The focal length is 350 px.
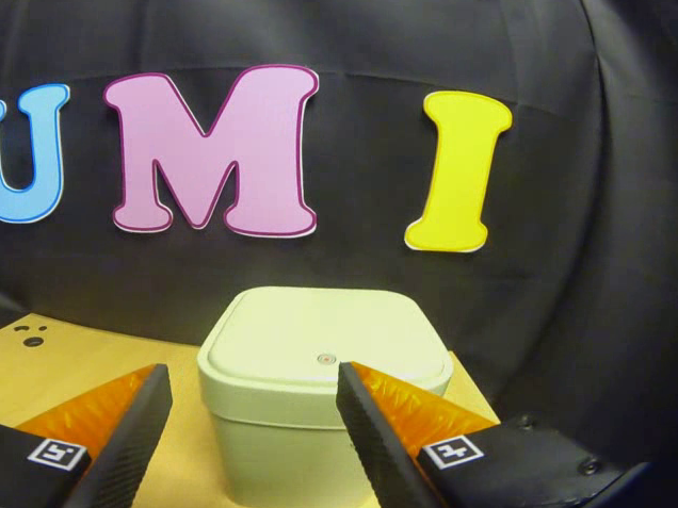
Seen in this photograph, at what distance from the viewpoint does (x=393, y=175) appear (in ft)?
1.679

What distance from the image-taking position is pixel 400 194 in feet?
1.726

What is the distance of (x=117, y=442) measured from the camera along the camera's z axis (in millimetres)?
70

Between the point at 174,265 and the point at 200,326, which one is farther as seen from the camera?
the point at 200,326

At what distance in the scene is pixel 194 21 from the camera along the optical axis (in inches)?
14.81

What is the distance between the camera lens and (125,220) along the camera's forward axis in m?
0.500

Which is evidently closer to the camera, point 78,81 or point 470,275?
point 78,81

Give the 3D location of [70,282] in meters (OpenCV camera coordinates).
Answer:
(-0.561, 0.085, 0.568)

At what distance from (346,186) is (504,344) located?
1.757 feet

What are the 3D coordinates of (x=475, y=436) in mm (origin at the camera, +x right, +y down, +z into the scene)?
(44, 60, 81)

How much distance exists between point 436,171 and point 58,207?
670mm

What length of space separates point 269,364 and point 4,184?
2.137ft

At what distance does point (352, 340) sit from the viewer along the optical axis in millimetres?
283

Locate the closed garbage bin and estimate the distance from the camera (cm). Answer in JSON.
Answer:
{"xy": [317, 395], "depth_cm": 21.3}

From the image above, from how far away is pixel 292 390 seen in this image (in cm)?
21.3

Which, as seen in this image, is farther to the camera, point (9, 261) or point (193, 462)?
point (9, 261)

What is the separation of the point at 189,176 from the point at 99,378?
48.7 centimetres

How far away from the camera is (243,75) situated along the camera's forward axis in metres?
0.423
